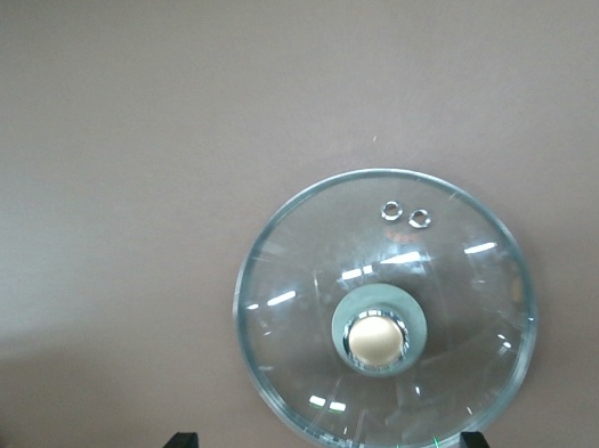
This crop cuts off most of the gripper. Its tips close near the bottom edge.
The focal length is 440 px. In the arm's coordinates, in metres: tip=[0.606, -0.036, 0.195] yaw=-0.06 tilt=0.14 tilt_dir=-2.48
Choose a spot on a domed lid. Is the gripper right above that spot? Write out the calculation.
Domed lid: at (383, 304)
Going straight down, the gripper lands at: (367, 322)
Gap right in the picture: about 0.011 m
Gap up in the picture: about 0.010 m
Picture right, in the arm's axes = (cos(yaw), sin(yaw)) = (cos(-0.06), sin(-0.06)) = (0.998, -0.060)
Picture up, in the arm's axes = (-sin(yaw), cos(yaw)) = (0.060, 0.998)
Move = gap right * picture right + gap up * picture up = 0.011 * (0.998, -0.060) + 0.010 * (0.060, 0.998) = (0.012, 0.009) m
Target = tip + move = (0.606, -0.036) + (0.012, 0.009) = (0.618, -0.027) m
Distance to move = sqrt(0.012^2 + 0.009^2) = 0.015 m
Lined up (within 0.02 m)? 0.015 < 0.02, so yes
